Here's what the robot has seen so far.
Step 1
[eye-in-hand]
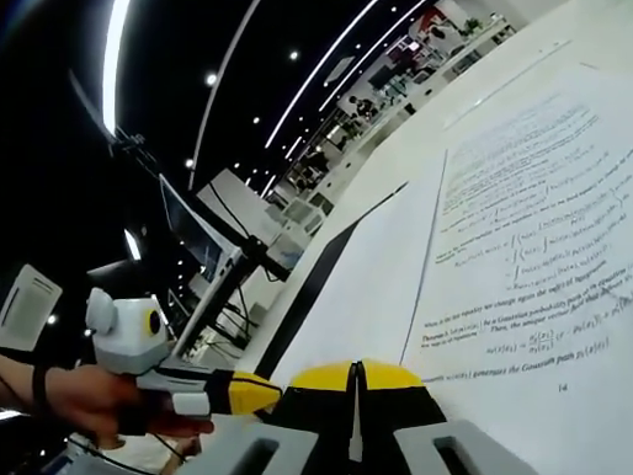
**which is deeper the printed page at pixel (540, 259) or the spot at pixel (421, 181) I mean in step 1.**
The spot at pixel (421, 181).

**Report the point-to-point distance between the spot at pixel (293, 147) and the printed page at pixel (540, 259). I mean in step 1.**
5904mm.

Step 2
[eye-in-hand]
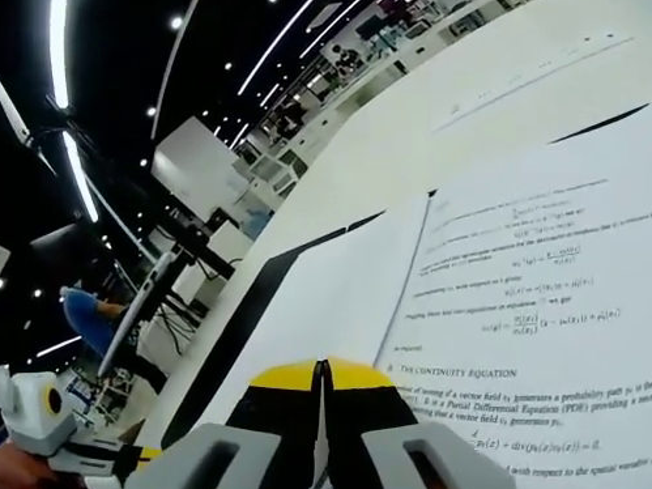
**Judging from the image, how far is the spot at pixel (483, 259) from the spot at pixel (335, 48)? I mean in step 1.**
5653mm.

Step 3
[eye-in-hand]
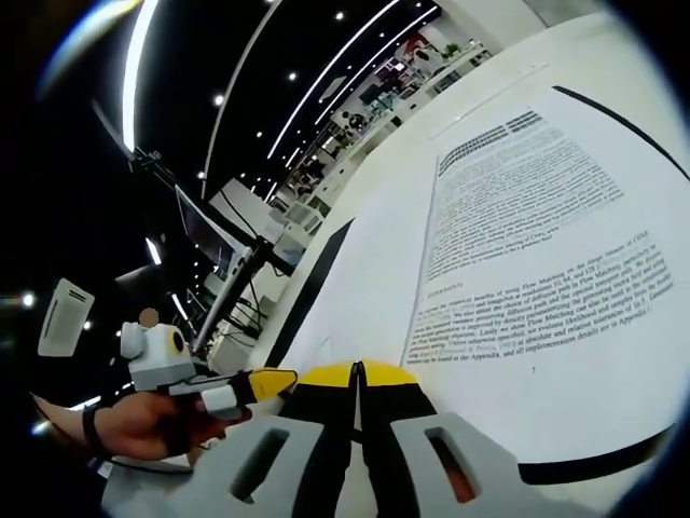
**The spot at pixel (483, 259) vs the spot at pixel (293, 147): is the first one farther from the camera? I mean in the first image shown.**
No.

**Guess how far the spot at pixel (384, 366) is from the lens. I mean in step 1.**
95mm.

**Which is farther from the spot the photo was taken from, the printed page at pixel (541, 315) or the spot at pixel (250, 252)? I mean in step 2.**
The spot at pixel (250, 252).

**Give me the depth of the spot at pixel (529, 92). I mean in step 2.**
174mm.

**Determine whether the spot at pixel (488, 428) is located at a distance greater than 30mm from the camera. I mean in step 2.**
Yes.

